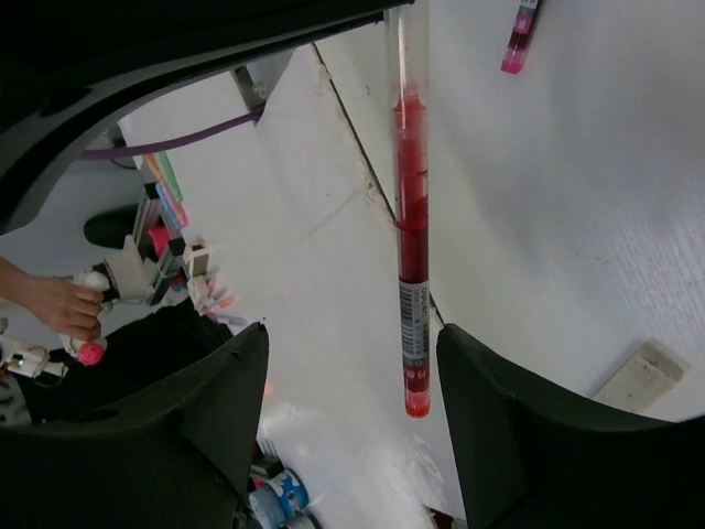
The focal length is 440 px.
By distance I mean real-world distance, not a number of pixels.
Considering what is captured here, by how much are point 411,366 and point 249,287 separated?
1.517ft

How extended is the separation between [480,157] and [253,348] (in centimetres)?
18.0

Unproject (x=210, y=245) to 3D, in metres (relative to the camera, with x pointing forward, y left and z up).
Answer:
(0.647, 0.224, 0.037)

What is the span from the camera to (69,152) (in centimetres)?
10.5

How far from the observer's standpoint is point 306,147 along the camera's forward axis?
0.373 meters

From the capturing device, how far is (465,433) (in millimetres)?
112

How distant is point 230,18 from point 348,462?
514 millimetres

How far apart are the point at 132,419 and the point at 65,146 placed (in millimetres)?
67

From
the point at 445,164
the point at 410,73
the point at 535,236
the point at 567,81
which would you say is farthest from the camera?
the point at 445,164

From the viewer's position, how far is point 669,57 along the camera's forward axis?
0.168 m

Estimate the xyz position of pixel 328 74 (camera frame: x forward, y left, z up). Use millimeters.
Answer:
(326, 24, 148)

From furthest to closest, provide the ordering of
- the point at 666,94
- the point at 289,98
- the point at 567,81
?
1. the point at 289,98
2. the point at 567,81
3. the point at 666,94

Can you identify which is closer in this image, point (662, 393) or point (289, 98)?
point (662, 393)

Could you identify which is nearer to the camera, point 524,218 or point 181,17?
point 181,17

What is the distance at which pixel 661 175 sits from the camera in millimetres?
182

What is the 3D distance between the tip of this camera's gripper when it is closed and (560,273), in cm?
14.0

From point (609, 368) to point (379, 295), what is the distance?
179 mm

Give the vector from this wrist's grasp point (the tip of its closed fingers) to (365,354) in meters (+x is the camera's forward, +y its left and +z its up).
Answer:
(0.257, -0.007, -0.057)

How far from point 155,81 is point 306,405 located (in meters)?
0.509

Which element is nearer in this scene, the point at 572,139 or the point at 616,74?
the point at 616,74

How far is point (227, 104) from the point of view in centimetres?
46.4

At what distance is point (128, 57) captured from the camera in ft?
0.251

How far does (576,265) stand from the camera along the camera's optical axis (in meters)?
0.224

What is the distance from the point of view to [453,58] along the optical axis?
9.51 inches

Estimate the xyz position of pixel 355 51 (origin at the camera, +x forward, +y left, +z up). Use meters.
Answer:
(0.298, 0.004, 0.151)

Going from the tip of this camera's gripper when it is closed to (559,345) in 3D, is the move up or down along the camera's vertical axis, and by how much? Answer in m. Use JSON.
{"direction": "down", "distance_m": 0.022}

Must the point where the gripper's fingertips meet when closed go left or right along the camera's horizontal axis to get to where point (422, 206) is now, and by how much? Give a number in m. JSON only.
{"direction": "right", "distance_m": 0.020}
